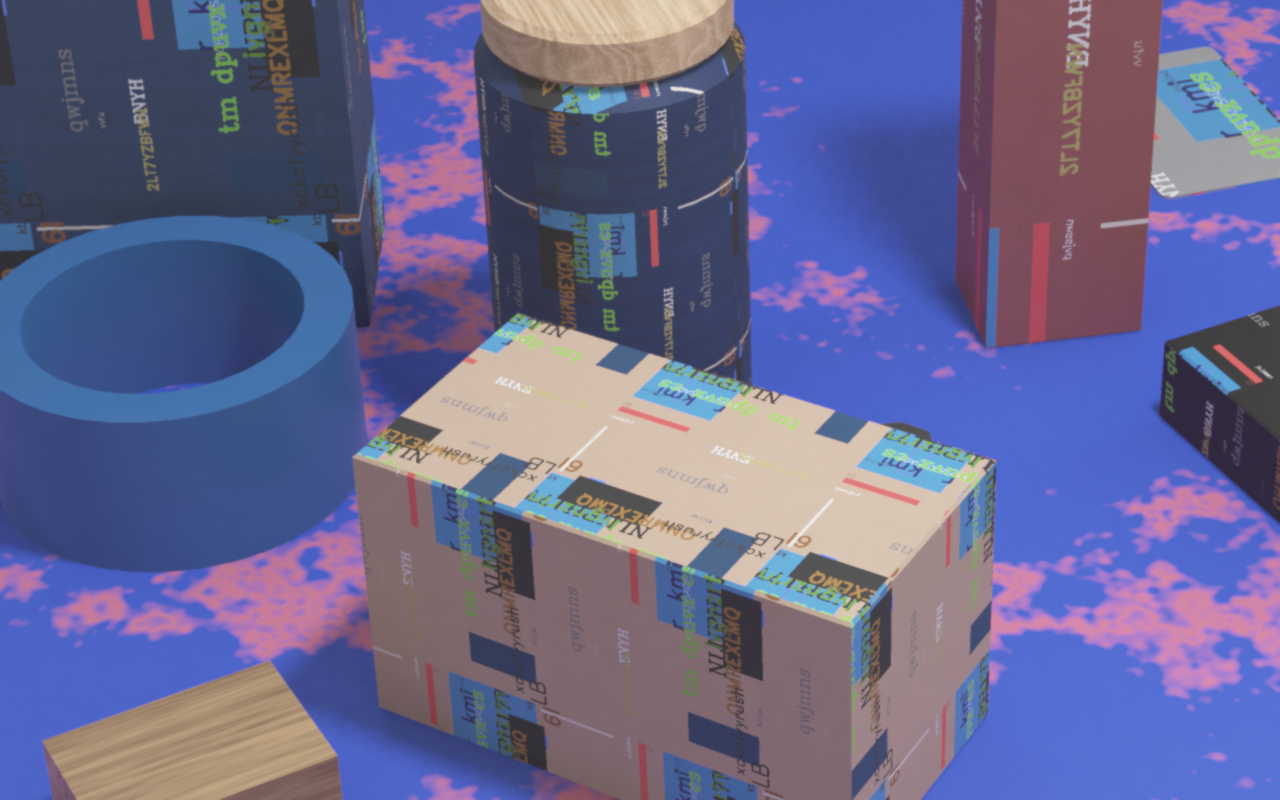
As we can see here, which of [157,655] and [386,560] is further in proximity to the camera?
[157,655]

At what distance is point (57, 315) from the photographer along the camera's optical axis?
85.6 centimetres

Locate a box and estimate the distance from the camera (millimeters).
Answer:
(675, 577), 688 millimeters

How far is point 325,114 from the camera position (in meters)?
0.872

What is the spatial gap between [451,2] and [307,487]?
305 millimetres

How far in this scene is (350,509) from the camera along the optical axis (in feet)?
2.752

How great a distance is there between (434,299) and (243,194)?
7.0cm

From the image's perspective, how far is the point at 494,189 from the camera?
812mm

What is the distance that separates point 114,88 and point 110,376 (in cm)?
8.1

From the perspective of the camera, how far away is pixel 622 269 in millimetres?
804

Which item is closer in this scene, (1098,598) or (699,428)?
(699,428)

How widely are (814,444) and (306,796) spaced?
143mm

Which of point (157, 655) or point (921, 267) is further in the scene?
point (921, 267)

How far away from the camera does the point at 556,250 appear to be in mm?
805

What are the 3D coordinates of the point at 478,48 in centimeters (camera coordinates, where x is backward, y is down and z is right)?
(-80.6, -9.1, -4.2)

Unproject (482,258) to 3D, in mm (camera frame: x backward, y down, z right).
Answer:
(-942, -43, -48)

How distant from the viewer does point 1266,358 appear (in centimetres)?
83.6

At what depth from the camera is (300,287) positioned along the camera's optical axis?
2.768ft
